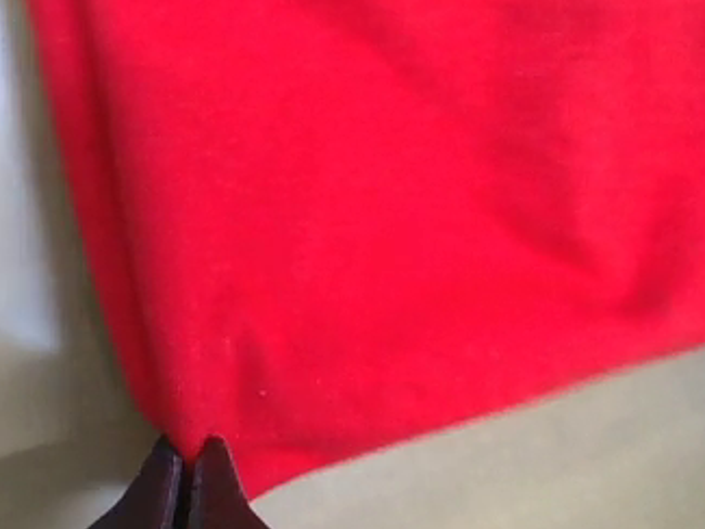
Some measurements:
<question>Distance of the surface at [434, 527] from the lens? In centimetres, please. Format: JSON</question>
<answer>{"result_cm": 20.3}</answer>
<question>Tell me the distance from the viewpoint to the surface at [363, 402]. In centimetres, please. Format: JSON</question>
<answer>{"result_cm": 17.0}</answer>
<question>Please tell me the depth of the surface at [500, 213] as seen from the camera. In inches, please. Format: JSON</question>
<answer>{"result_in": 7.6}</answer>
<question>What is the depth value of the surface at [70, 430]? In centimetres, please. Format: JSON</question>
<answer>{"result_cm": 14.5}</answer>
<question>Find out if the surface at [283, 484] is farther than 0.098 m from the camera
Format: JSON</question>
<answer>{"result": true}</answer>
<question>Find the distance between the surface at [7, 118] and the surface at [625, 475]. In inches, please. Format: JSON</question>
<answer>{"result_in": 7.5}</answer>
